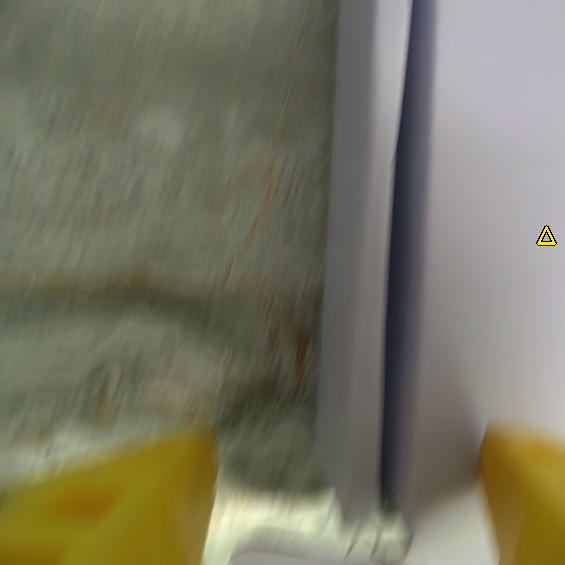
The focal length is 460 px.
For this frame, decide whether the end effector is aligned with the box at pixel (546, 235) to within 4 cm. no
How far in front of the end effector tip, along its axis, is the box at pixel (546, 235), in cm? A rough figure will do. The box at pixel (546, 235) is 3 cm ahead.
